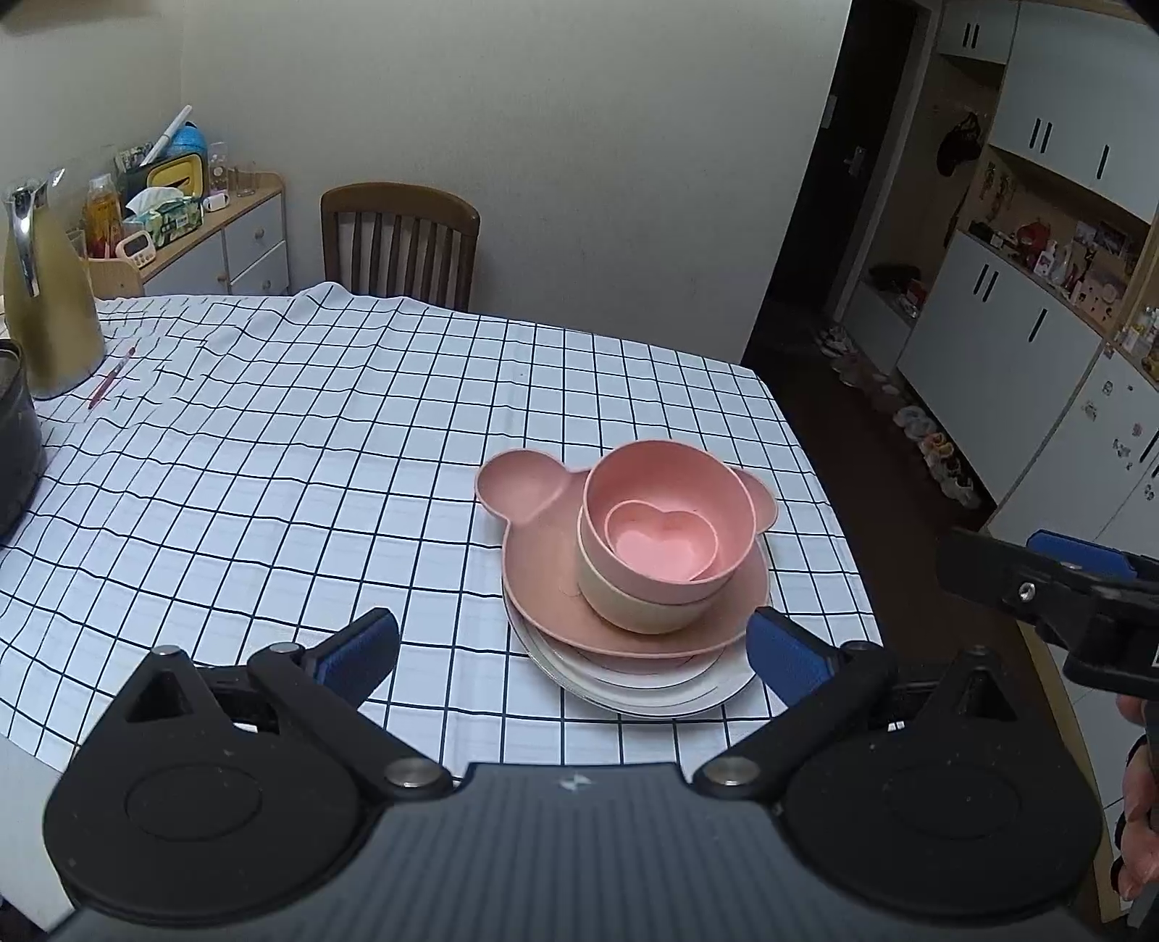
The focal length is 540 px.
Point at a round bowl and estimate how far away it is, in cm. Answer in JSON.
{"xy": [670, 475], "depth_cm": 37.5}
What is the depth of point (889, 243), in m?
2.477
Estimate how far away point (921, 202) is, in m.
2.266
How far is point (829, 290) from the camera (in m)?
2.882
